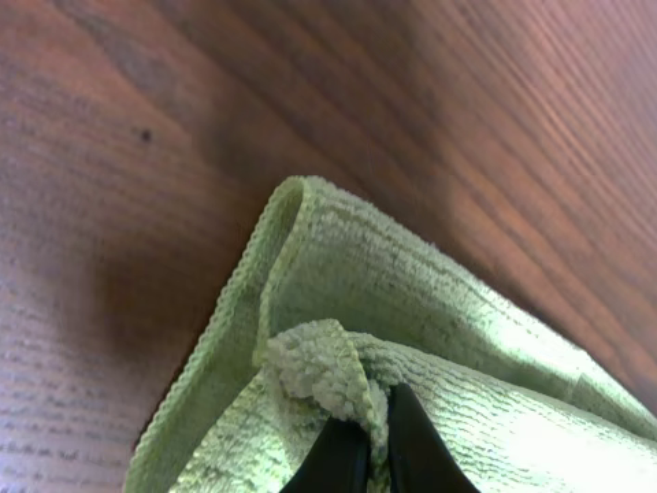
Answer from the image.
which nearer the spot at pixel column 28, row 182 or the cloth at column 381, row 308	spot at pixel column 28, row 182
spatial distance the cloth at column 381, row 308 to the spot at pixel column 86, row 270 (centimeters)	8
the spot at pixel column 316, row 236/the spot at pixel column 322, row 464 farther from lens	spot at pixel column 316, row 236
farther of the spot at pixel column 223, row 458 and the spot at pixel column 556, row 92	spot at pixel column 556, row 92
